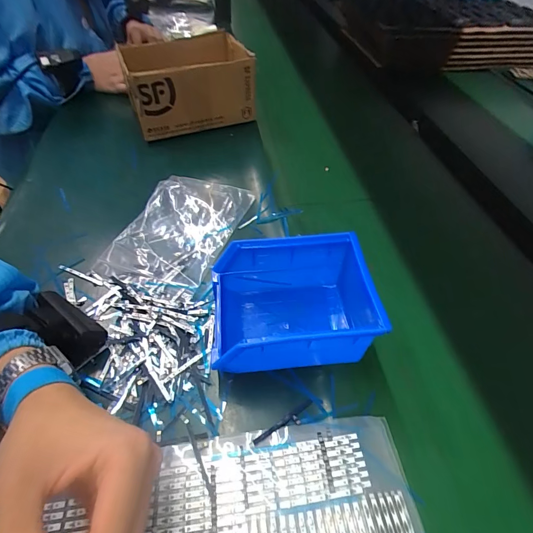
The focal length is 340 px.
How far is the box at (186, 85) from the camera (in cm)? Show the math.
Edge pixels: (127, 92), (255, 66)
Real size ≈ 23.0 cm
Size in pixels = √((255 - 127)² + (92 - 66)²) = 131 px
Depth = focal length × real size / size in pixels = 340 × 23.0 / 131 = 59.7 cm
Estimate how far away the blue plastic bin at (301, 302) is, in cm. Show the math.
Edge pixels: (215, 321), (390, 322)
Real size ≈ 16.0 cm
Size in pixels = √((390 - 215)² + (322 - 321)²) = 175 px
Depth = focal length × real size / size in pixels = 340 × 16.0 / 175 = 31.1 cm
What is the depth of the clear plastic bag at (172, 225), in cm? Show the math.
Edge pixels: (91, 269), (254, 197)
Real size ≈ 21.8 cm
Size in pixels = √((254 - 91)² + (269 - 197)²) = 178 px
Depth = focal length × real size / size in pixels = 340 × 21.8 / 178 = 41.6 cm
